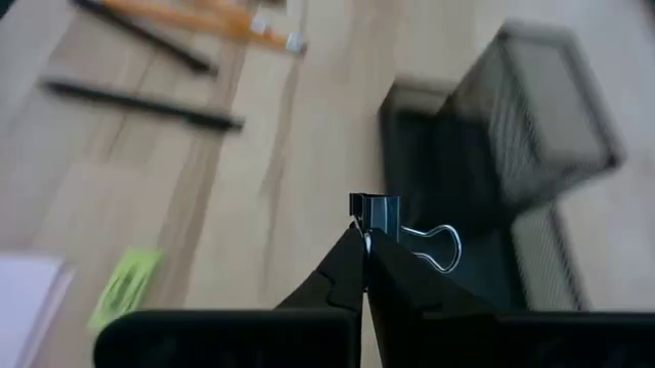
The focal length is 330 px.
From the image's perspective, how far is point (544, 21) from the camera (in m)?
0.42

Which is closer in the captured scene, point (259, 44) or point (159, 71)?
point (159, 71)

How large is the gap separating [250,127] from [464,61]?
0.24 m

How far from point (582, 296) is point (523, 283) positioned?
0.178 feet

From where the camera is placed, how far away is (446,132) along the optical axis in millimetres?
281

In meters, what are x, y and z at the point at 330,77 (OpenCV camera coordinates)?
(0.001, -0.098, 0.299)

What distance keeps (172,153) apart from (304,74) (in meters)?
0.13

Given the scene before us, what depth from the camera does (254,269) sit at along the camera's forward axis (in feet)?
0.70

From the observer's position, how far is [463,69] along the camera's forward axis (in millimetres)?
344

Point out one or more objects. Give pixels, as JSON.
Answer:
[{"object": "organizer", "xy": [500, 133]}, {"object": "black binder clip", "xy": [374, 216]}]

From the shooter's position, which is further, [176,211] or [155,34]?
[155,34]

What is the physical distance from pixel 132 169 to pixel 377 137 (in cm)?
18.8

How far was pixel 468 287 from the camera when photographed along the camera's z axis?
241 millimetres

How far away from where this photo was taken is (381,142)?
281 mm

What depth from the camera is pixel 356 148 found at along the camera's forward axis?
27.3 centimetres

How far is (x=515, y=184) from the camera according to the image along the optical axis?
9.41 inches

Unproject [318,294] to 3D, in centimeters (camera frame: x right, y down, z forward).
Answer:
(-0.2, 2.1, 6.3)
